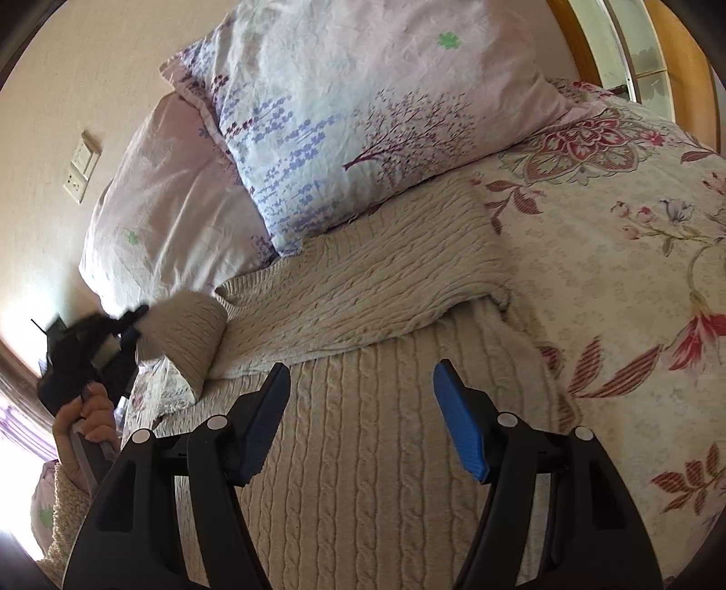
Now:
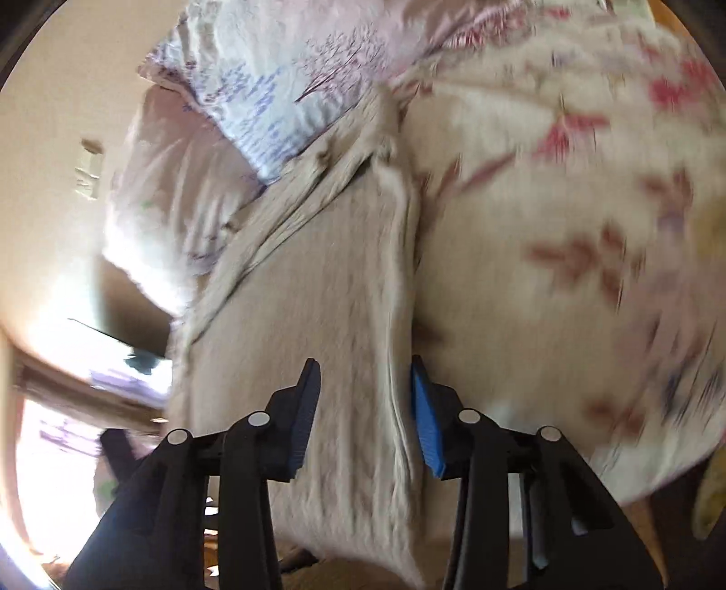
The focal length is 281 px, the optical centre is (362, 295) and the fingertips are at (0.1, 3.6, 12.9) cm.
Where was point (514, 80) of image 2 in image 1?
[636, 230]
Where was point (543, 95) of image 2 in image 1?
[672, 262]
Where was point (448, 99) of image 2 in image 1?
[562, 230]
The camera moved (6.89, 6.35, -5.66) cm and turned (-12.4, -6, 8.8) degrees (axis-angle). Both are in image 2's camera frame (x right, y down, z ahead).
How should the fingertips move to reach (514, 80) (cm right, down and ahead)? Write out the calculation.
Match in image 1: (636, 230)
Lens distortion: too large to triangulate
Depth ~ 13.4 cm
Right of the camera ~ 11.0 cm
Down from the camera ~ -15.5 cm
Offset = (right, down, depth) - fingertips = (11.0, -15.5, 13.4) - (0.1, 3.6, 12.9) = (10.9, -19.1, 0.5) cm
Would the fingertips close on that exact spot? no
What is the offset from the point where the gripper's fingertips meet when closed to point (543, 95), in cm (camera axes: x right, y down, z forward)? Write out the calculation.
Match in image 1: (672, 262)
Lens distortion: too large to triangulate
Depth ~ 11.2 cm
Right of the camera ~ 11.2 cm
Down from the camera ~ -12.4 cm
Offset = (right, down, depth) - fingertips = (11.2, -12.4, 11.2) - (0.1, 3.6, 12.9) = (11.1, -16.0, -1.7) cm
Would the fingertips close on that exact spot? no
